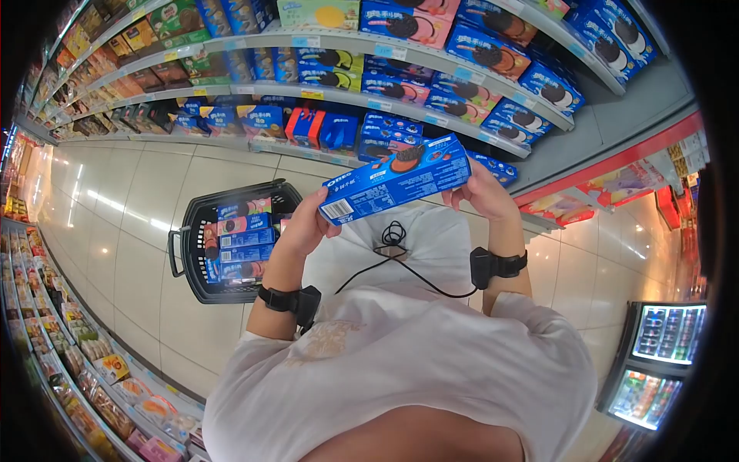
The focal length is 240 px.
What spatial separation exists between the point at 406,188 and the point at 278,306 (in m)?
0.272

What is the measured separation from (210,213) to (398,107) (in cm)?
82.3

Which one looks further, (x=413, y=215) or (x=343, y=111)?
(x=343, y=111)

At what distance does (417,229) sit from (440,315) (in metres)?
0.508

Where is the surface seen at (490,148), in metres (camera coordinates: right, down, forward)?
(0.742, -0.429, 1.104)

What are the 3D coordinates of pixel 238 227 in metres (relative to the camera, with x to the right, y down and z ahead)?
(-0.408, 0.003, 0.753)

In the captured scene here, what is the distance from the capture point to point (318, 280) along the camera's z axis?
22.01 inches

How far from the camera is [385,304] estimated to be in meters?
0.343

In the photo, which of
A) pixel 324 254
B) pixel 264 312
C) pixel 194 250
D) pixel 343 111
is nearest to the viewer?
pixel 264 312

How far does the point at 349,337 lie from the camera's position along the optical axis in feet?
0.816

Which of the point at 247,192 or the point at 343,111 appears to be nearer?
the point at 247,192

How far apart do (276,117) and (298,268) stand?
81.2 cm

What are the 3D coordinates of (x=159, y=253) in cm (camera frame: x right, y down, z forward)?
(-127.3, 17.3, 113.8)

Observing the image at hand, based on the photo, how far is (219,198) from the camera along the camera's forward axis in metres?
0.747

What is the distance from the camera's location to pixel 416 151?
0.294 meters

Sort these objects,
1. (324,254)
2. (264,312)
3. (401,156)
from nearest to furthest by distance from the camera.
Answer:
(401,156)
(264,312)
(324,254)

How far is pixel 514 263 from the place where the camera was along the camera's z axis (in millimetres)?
320

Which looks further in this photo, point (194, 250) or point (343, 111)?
point (343, 111)

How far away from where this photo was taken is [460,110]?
2.223ft

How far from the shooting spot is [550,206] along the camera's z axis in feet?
2.965

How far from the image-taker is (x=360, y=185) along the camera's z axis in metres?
0.311

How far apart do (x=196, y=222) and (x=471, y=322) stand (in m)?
0.904

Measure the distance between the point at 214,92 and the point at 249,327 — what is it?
0.951m
